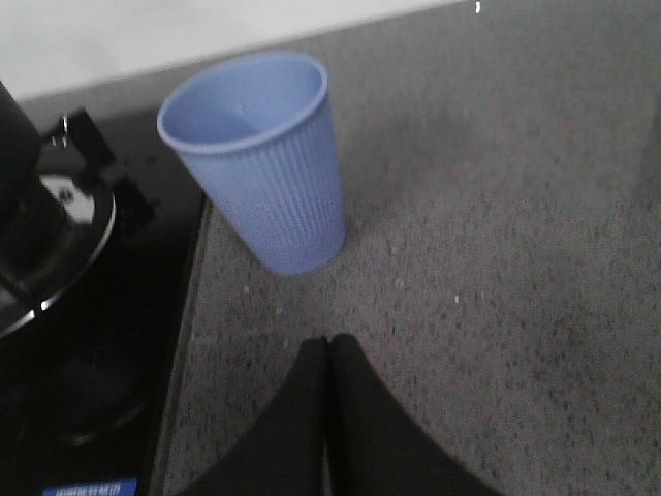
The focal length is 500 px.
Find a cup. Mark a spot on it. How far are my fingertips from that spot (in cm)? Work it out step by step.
Where the fingertips would meet: pixel (337, 374), depth ~ 11.7 cm
Cup: pixel (263, 157), depth ~ 21.0 cm
Forward = object depth - fingertip depth = 21.0 - 11.7 = 9.3 cm
Right of the fingertips ~ -3.0 cm
Down from the fingertips ~ -6.5 cm
Total distance = sqrt(forward**2 + right**2 + down**2) = sqrt(9.3**2 + (-3.0)**2 + (-6.5)**2) = 11.7 cm
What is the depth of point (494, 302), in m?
0.257
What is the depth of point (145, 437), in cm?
23.8
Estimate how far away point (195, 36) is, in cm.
53.1
